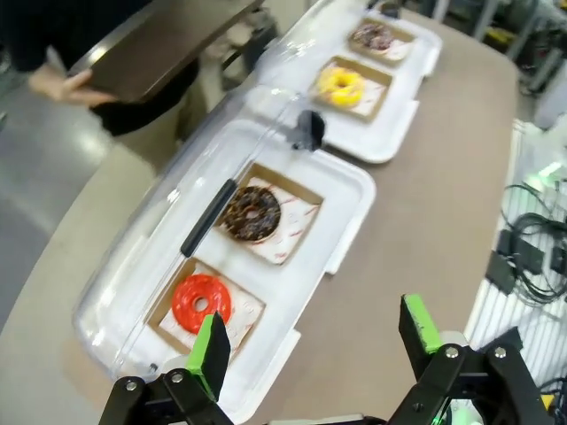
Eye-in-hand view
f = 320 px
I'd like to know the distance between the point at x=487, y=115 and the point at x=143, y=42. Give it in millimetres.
~740 millimeters
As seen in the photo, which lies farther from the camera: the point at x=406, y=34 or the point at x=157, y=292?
the point at x=406, y=34
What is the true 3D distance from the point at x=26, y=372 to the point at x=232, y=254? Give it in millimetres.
~1688 millimeters
